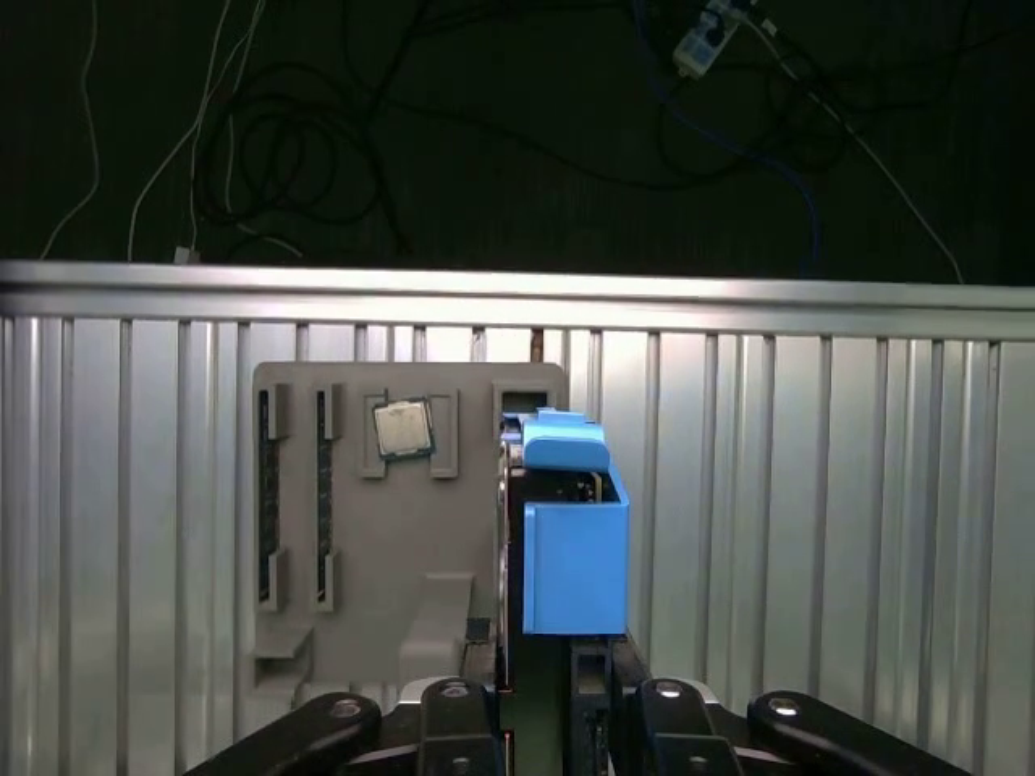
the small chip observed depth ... 16.3 inches
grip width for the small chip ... 1.4 inches
